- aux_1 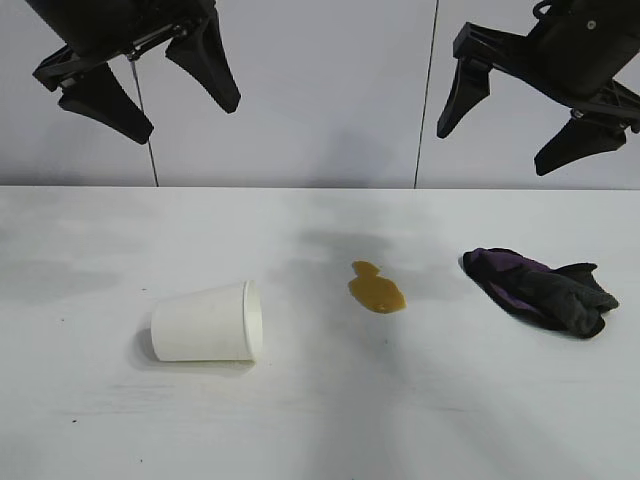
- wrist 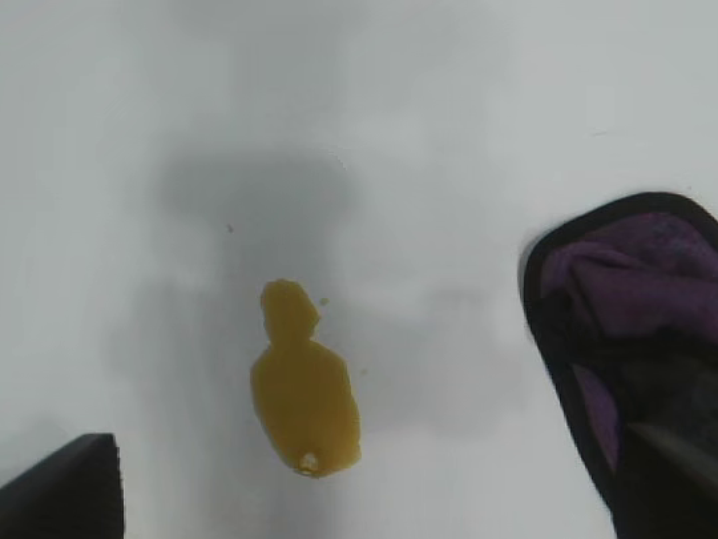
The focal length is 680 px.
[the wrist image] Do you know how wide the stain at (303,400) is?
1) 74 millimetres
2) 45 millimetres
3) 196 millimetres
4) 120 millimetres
2
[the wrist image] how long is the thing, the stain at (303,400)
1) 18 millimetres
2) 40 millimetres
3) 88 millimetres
3
